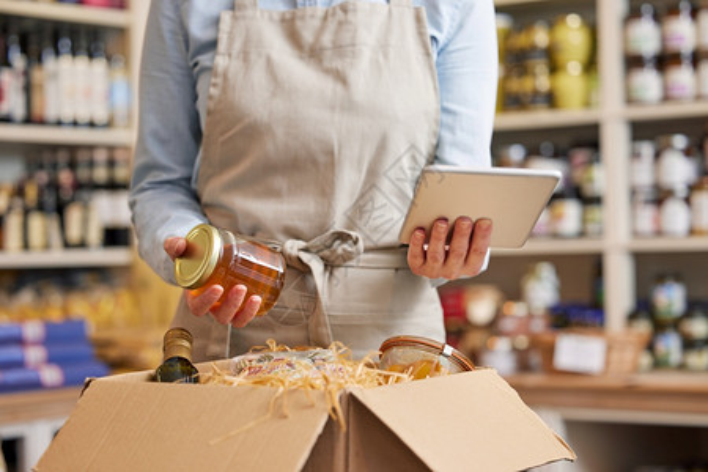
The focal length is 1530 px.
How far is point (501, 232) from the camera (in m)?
2.28
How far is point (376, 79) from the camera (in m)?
2.42
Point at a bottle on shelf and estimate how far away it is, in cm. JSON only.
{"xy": [98, 197], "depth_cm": 454.9}
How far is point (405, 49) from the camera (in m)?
2.43
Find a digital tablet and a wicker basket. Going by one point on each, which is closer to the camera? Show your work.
Digital tablet: at (482, 200), depth ~ 221.9 cm
Wicker basket: at (615, 348), depth ~ 400.5 cm
Compare the depths: 221.9 < 400.5
Answer: digital tablet
